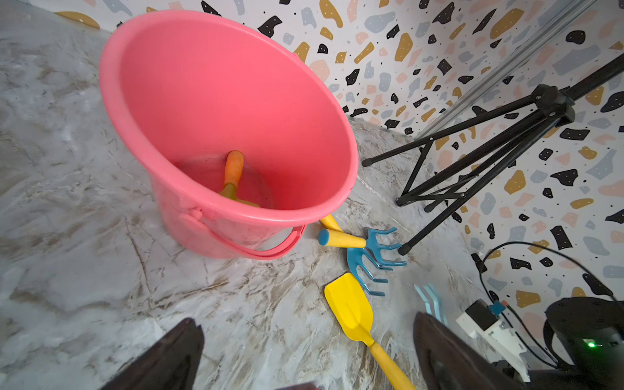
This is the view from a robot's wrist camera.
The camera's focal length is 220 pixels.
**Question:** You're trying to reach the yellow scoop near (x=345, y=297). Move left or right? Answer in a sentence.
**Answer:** To grasp the yellow scoop near (x=345, y=297), the jaws have to slide right.

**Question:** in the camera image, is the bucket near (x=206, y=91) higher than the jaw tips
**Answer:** Yes.

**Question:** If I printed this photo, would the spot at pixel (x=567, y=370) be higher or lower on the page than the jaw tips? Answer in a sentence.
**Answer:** In the photo, the spot at pixel (x=567, y=370) appears lower than the jaw tips.

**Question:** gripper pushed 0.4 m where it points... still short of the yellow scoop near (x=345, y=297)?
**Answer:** No.

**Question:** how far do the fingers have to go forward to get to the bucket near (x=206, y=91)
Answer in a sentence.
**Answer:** The bucket near (x=206, y=91) lies ahead of the gripper tips, along the gripper axis, by 21.4 cm.

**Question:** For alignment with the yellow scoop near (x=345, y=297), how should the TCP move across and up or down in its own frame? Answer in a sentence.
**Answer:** In gripper coordinates, pointing the fingers straight at the yellow scoop near (x=345, y=297) calls for a shift of 6.1 cm to the right and 20.0 cm down.

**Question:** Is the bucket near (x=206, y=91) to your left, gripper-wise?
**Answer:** Yes.

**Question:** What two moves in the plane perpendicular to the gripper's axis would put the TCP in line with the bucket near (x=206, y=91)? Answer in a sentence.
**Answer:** The in-plane displacement from the gripper axis to the bucket near (x=206, y=91) amounts to 11.6 cm to the left and 8.2 cm up.

